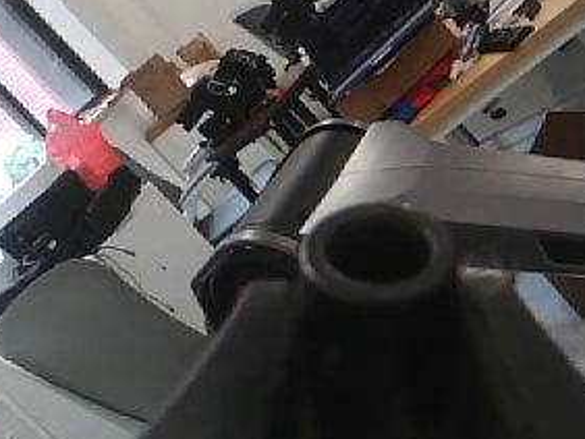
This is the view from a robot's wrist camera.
The estimated depth of pixel (98, 311) from the camera is 6 feet.
The segment joining pixel (256, 102) and the sleeve near (376, 423) has a length of 9 feet.
Comparing the sleeve near (376, 423) with pixel (567, 123), the object at greater depth is pixel (567, 123).
